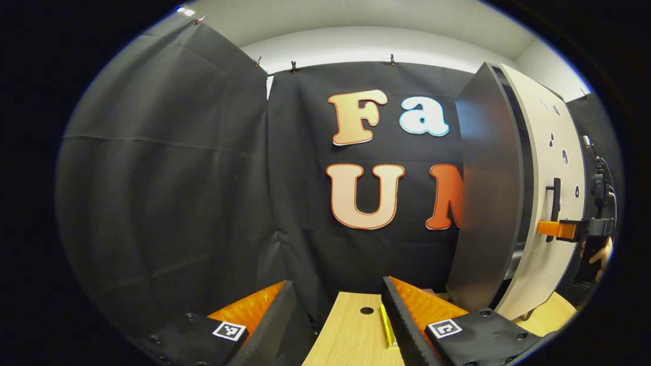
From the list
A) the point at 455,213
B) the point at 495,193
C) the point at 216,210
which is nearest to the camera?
the point at 495,193

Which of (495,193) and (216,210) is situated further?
(216,210)

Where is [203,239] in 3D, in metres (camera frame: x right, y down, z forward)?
(-0.379, 0.188, 0.471)

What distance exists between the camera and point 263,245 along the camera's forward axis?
76.5 centimetres

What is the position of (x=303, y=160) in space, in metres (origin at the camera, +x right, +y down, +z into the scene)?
(-0.108, -0.126, 0.917)

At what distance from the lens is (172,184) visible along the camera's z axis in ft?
1.294

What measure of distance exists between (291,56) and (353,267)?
150.1cm

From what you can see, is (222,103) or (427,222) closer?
(222,103)

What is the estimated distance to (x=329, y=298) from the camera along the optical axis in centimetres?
87.2

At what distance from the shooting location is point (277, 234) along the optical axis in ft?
2.811

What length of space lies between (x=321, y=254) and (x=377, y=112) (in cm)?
83.2

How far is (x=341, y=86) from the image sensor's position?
86.9cm

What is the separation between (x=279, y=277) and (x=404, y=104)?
3.579ft

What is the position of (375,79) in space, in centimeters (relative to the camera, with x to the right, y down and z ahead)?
(24.8, -61.0, 82.0)

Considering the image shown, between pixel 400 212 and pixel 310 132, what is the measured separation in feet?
1.977

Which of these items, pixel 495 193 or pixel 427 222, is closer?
pixel 495 193

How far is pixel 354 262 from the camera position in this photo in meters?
0.826

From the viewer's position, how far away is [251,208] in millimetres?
737

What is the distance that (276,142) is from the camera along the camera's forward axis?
90.0 centimetres

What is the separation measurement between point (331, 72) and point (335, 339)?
4.533 feet

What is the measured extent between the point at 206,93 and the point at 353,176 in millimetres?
718

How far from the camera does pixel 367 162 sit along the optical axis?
32.17 inches

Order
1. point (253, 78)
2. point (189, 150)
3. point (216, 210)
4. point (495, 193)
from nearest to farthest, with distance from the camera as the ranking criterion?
point (495, 193), point (189, 150), point (216, 210), point (253, 78)
